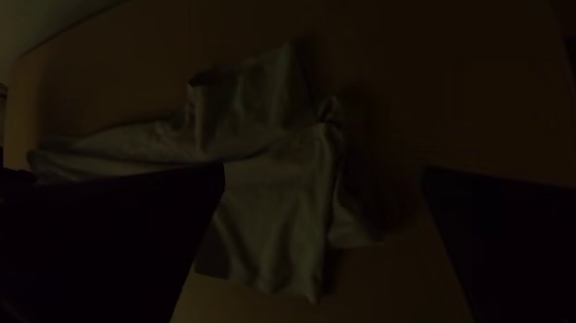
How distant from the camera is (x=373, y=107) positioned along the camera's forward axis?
0.330 m

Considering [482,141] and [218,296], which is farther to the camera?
[218,296]

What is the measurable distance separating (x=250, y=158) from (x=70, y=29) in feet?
1.705

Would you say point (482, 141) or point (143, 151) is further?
point (143, 151)

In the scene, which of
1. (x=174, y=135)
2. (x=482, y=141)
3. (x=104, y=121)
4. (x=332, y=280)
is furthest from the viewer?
(x=104, y=121)

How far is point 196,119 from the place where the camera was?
1.252 feet

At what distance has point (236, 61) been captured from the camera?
15.01 inches

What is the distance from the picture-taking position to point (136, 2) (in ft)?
1.473

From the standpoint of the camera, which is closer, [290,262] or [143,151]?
[290,262]

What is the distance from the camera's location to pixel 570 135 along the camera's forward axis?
0.839 ft

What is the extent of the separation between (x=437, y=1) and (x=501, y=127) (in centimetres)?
16.8

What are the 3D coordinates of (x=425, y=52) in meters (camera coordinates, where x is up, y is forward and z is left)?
(0.118, 0.311, -0.153)

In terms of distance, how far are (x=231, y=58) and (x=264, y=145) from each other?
0.121 meters

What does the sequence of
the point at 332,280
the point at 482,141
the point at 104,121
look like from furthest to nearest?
the point at 104,121
the point at 332,280
the point at 482,141

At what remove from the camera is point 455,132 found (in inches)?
11.90

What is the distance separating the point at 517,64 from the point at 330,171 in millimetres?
248

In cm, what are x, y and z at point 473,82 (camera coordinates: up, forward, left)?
(8.0, 29.5, -20.3)

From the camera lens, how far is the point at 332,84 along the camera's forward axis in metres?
0.344

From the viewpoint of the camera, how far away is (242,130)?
37.6 cm

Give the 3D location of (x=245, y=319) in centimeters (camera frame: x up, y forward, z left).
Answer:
(-21.2, 37.6, 6.0)

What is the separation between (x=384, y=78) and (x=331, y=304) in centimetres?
26.9

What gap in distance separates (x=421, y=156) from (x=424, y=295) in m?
0.162

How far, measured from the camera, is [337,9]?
342 mm
